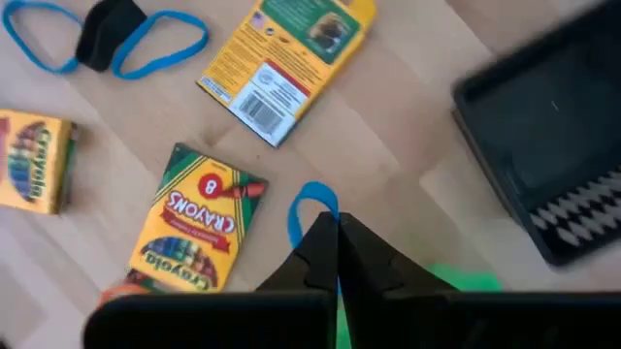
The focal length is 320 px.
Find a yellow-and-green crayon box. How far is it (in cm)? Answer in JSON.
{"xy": [37, 136], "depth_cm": 23.0}
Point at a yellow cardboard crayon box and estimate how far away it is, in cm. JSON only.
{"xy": [292, 44], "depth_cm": 21.2}
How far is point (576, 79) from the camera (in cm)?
20.6
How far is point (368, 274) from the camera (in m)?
0.068
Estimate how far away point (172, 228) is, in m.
0.224
